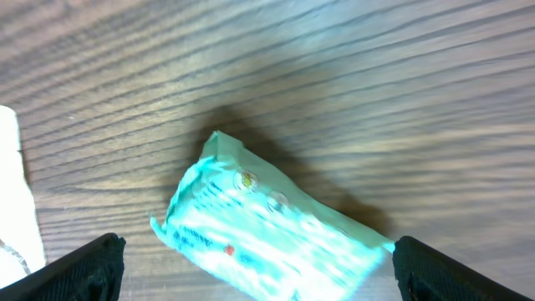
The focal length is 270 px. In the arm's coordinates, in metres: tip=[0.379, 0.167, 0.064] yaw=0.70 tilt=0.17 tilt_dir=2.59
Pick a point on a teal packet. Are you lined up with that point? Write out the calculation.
Teal packet: at (261, 235)
Going straight down, the gripper lands at: (269, 199)
Error right in the picture ≈ -0.004 m
Error up in the picture ≈ -0.022 m
Picture right, in the arm's axes = (cos(yaw), sin(yaw)) = (cos(0.70), sin(0.70)) = (0.765, 0.644)
Picture up, in the arm's axes = (-sin(yaw), cos(yaw)) = (-0.644, 0.765)
Move = error right * picture right + error up * picture up = -0.004 * (0.765, 0.644) + (-0.022) * (-0.644, 0.765) = (0.011, -0.019) m
New position = tip + move = (0.379, 0.167) + (0.011, -0.019) = (0.390, 0.148) m
Distance to move = sqrt(0.011^2 + (-0.019)^2) = 0.022 m
Lined up (within 0.02 m)? 0.022 >= 0.02, so no
